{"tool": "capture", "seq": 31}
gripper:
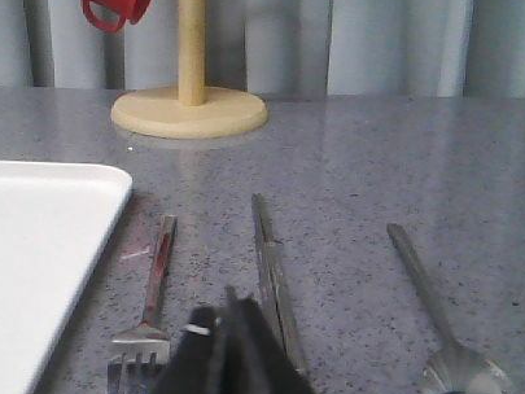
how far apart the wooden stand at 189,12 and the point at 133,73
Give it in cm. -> 14.4 cm
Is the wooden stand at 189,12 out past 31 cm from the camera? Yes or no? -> yes
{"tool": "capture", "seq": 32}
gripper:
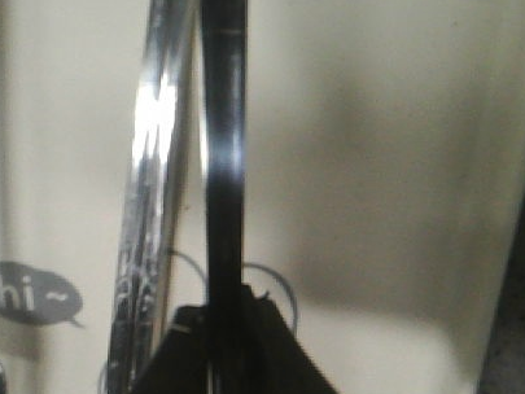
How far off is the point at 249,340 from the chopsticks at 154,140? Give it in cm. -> 6.7 cm
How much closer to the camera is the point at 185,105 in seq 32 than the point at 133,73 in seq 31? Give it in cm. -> 53.9 cm
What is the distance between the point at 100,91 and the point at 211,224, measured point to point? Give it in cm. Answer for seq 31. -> 35.9 cm
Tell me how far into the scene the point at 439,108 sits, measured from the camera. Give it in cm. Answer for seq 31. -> 66.6 cm
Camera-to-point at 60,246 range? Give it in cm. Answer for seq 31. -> 35.3 cm
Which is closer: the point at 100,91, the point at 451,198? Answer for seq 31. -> the point at 451,198
